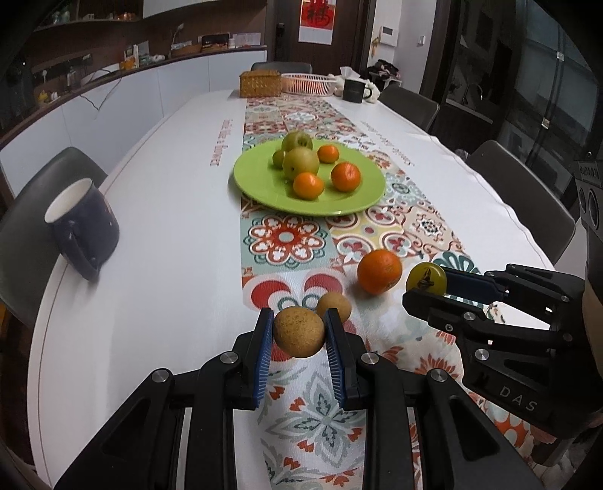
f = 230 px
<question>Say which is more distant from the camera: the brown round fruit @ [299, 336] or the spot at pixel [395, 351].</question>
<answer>The spot at pixel [395, 351].</answer>
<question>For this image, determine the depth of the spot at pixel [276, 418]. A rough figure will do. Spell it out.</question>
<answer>Fourteen centimetres.</answer>
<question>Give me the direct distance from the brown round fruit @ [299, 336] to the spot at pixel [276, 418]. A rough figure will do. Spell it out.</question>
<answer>Nine centimetres.</answer>
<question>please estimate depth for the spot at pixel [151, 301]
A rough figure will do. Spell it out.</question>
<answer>Nineteen centimetres.</answer>
